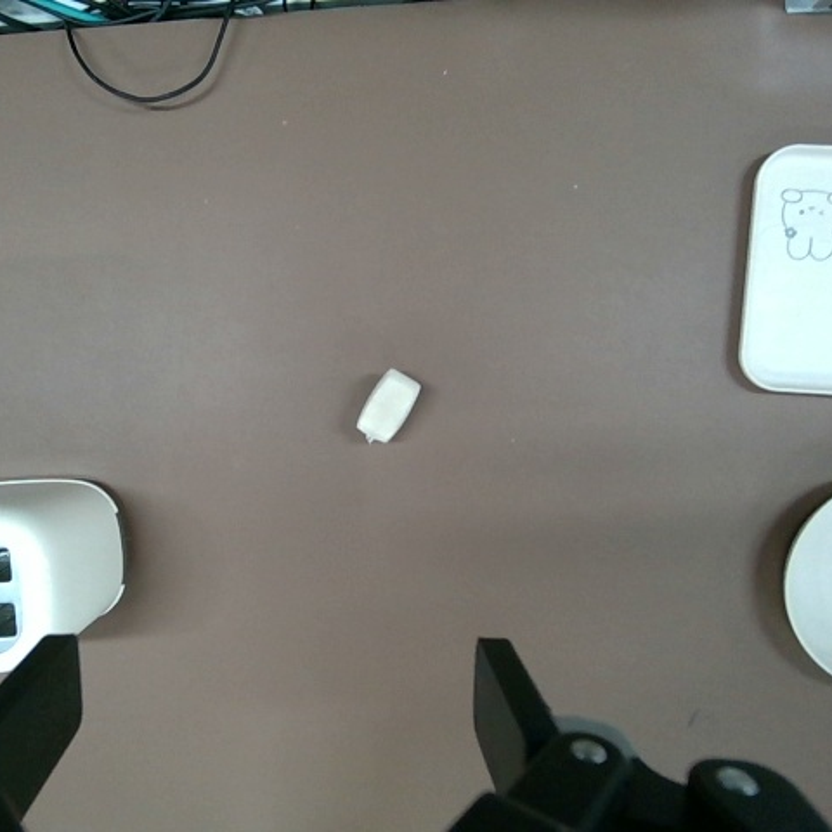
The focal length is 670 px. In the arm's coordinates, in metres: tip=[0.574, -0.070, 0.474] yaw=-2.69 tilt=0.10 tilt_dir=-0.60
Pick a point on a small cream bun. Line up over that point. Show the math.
Small cream bun: pixel (387, 408)
Spot straight below the gripper: (336, 489)
Gap right in the picture ≈ 0.049 m
Gap up in the picture ≈ 0.075 m
Picture right, in the arm's axes = (cos(yaw), sin(yaw)) = (cos(-2.69), sin(-2.69)) = (-0.900, -0.436)
Picture up, in the arm's axes = (-sin(yaw), cos(yaw)) = (0.436, -0.900)
Move = gap right × picture right + gap up × picture up = 0.049 × (-0.900, -0.436) + 0.075 × (0.436, -0.900) = (-0.011, -0.089) m
Goal = tip + move = (0.574, -0.070) + (-0.011, -0.089) = (0.563, -0.159) m
Length of the move = √((-0.011)² + (-0.089)²) = 0.090 m
Lined up before the move (within 0.02 m)? 0.090 ≥ 0.02, so no
